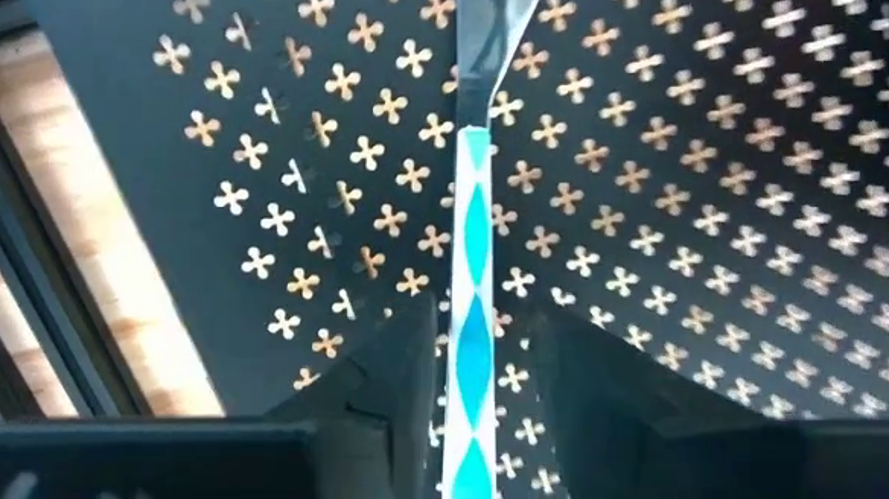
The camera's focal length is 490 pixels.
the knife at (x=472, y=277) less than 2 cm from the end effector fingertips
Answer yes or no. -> Yes.
